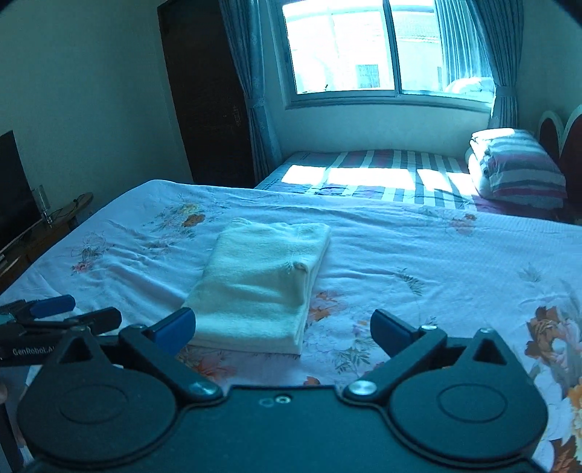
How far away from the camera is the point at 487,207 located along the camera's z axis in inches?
39.80

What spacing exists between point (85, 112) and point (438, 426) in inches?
100.94

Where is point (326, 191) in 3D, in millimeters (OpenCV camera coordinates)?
(210, -290, 1341)

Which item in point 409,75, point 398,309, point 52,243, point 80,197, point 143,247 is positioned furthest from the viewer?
point 80,197

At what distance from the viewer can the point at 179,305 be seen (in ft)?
1.327

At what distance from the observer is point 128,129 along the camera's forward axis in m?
1.993

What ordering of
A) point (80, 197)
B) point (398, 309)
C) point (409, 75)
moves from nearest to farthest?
point (398, 309), point (409, 75), point (80, 197)

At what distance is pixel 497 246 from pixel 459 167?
142.1cm

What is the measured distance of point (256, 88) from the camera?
1.776m

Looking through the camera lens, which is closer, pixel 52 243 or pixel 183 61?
pixel 52 243

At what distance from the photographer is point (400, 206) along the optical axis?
1.836ft

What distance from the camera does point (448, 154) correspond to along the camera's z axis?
1621mm

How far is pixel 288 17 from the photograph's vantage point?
1.553m

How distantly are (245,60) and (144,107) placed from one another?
1.117 metres

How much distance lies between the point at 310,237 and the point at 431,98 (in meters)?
1.759

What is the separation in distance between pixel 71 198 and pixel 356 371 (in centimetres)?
234.3

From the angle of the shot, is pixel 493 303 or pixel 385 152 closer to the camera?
pixel 493 303

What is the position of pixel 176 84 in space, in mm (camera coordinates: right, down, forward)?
(-1050, -1598, 2140)

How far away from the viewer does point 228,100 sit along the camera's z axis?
2053 mm

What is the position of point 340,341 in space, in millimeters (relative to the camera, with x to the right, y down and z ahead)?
(67, 110, 310)

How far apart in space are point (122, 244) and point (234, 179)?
1984 mm

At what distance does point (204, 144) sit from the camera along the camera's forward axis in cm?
240.7
